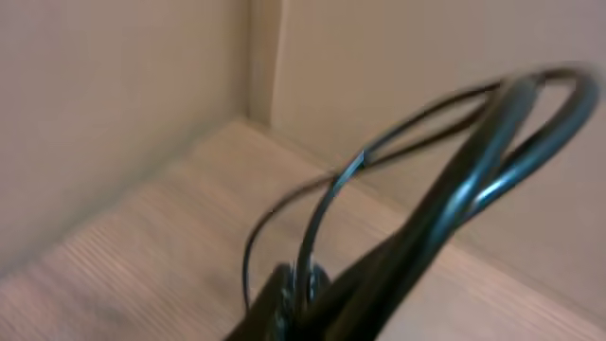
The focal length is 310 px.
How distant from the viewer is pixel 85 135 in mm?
262

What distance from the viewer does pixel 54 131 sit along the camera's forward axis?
24.0 centimetres

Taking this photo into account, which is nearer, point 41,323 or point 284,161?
point 41,323

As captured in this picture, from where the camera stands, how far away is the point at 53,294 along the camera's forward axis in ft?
0.854

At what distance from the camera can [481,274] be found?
0.321 metres

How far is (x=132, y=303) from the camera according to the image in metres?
0.263

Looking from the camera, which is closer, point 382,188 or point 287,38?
point 287,38

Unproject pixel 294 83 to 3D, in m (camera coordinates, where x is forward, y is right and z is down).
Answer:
(0.343, -0.011, -0.097)

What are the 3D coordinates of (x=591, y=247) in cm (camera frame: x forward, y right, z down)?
(26.2, 24.7, 6.6)

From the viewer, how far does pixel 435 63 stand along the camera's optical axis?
24.8 cm

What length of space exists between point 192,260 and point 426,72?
27.1cm

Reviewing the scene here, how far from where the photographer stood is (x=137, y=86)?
277 millimetres

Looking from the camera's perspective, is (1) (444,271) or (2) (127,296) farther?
(1) (444,271)

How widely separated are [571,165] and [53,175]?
0.418 m

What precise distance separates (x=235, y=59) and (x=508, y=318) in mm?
397

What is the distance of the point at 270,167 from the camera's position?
38.4 cm

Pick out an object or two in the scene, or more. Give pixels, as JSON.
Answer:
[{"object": "black cable", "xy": [445, 200]}]

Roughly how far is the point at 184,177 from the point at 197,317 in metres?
0.158
